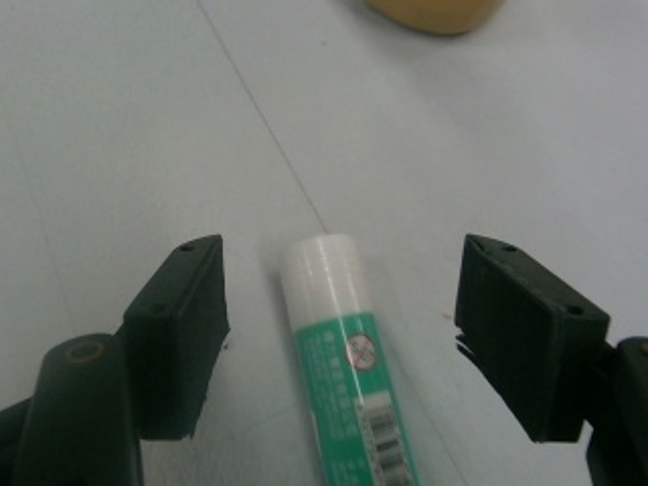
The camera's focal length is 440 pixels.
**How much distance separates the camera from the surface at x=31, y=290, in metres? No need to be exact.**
It's about 0.14 m away.

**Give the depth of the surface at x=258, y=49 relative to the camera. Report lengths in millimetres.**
It's 184 mm away.

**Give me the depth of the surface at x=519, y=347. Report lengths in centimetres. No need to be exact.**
Roughly 8 cm.

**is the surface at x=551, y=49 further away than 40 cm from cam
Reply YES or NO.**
NO

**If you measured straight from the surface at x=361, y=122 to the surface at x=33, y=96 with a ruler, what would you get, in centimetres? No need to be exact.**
Just about 13 cm.

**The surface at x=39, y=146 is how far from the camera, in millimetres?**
Its depth is about 164 mm.

